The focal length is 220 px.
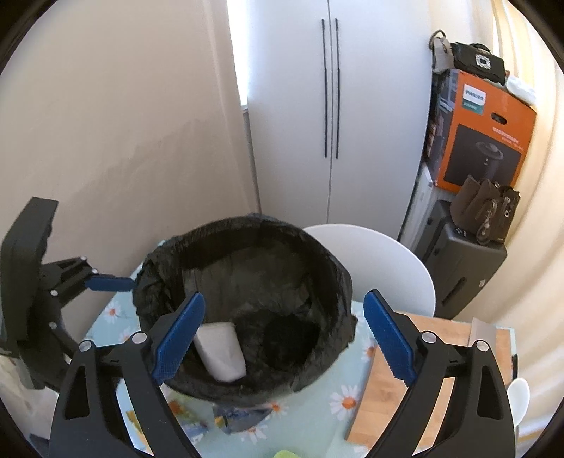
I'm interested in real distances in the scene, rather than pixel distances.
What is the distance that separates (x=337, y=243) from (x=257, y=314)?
0.720 ft

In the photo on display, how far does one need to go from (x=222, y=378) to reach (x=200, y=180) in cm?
65.6

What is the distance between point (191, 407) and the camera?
25.5cm

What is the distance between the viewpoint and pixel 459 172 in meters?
0.65

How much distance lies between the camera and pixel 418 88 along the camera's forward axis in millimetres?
699

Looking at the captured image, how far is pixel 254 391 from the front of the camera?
5.85 inches

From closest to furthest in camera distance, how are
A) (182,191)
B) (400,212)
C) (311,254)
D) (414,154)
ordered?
1. (311,254)
2. (182,191)
3. (414,154)
4. (400,212)

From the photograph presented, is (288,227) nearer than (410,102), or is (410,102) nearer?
(288,227)

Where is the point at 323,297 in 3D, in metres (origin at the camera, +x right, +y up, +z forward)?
(0.060, -0.091, 0.302)

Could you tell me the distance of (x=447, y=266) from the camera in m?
0.68

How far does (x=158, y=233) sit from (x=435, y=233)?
1.07 m

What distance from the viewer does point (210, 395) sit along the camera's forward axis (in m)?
0.14

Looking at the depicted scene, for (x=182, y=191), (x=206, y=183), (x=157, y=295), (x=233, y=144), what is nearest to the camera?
(x=157, y=295)

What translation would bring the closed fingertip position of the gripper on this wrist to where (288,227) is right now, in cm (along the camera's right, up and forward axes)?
(0.9, 4.6, 16.7)

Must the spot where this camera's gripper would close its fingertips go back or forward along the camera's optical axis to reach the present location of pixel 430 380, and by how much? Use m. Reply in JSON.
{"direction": "back", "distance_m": 0.083}

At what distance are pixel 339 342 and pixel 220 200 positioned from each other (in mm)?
795

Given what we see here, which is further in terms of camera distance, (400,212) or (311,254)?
(400,212)

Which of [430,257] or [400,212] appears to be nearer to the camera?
[430,257]

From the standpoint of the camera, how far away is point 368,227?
1.36 m

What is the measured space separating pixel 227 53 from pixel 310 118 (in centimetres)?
56.7

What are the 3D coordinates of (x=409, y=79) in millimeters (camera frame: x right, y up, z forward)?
(607, 736, 689)

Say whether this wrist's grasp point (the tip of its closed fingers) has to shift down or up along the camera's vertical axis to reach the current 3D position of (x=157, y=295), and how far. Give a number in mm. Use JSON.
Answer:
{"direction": "down", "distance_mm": 37}

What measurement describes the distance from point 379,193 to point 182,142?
1065 millimetres

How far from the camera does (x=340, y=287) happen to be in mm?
209

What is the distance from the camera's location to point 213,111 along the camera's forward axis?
691 millimetres

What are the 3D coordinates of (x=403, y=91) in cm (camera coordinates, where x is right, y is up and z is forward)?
(58.7, 68.7, 74.7)

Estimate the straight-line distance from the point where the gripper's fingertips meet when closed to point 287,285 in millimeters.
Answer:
246
